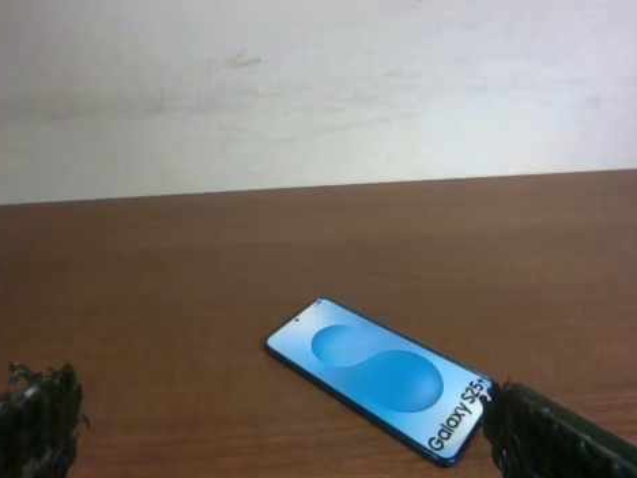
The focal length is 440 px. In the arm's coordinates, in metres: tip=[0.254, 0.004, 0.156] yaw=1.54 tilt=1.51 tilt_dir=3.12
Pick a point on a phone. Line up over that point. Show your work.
Phone: at (414, 392)
Where the gripper would land: below the image
Offset right in the image ≈ 0.071 m
Offset up in the image ≈ 0.143 m
Image right, in the arm's axes = (cos(yaw), sin(yaw)) = (cos(1.54), sin(1.54)) = (0.031, 1.000)
Image up, in the arm's axes = (-sin(yaw), cos(yaw)) = (-1.000, 0.031)
Move = offset right × image right + offset up × image up = 0.071 × (0.031, 1.000) + 0.143 × (-1.000, 0.031) = (-0.141, 0.075) m
Goal = tip + move = (0.254, 0.004) + (-0.141, 0.075) = (0.113, 0.079) m
Distance to move = √((-0.141)² + 0.075²) = 0.160 m
Already lined up (within 0.02 m)? 0.160 ≥ 0.02, so no
